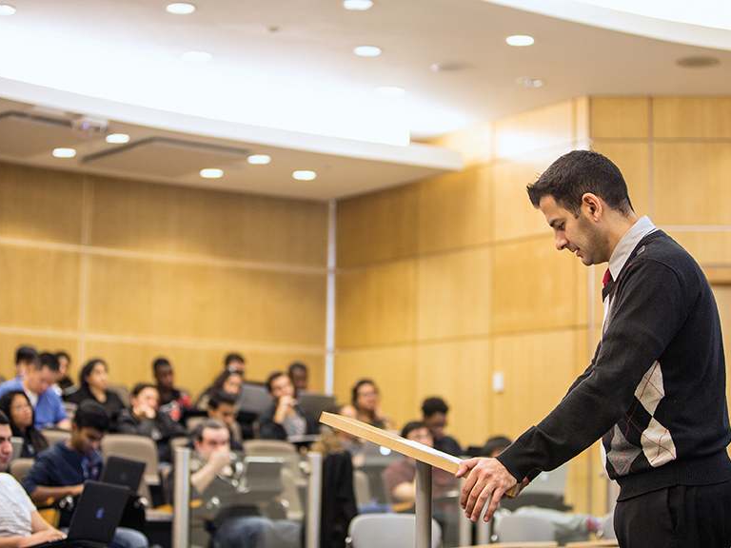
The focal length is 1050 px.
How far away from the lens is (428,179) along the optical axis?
10.2 metres

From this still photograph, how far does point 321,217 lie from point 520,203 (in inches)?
119

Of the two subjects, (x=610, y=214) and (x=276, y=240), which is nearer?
(x=610, y=214)

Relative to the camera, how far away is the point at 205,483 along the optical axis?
598 centimetres

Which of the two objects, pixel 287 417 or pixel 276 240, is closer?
pixel 287 417

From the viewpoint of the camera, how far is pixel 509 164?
30.5 ft

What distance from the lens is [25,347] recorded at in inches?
321

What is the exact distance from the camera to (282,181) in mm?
10427

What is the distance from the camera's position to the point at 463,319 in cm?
971

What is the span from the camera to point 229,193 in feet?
36.6

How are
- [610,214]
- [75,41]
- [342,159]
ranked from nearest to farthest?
[610,214], [75,41], [342,159]

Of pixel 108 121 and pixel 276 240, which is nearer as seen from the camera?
pixel 108 121

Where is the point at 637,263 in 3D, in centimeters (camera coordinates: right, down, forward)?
(54, -2, 212)

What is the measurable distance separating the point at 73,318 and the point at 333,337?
2839 mm

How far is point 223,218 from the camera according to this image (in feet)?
36.4

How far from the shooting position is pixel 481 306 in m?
9.52

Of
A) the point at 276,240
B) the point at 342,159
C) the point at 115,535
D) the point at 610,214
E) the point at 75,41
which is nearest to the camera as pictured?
the point at 610,214

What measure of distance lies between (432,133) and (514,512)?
15.2ft

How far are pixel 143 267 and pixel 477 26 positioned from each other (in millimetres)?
4905

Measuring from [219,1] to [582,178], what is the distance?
16.8 ft

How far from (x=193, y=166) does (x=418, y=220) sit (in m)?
2.27

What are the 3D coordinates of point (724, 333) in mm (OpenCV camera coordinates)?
(2856, 473, 8407)

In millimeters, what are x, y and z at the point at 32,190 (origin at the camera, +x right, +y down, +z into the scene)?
(-3187, -798, 10044)
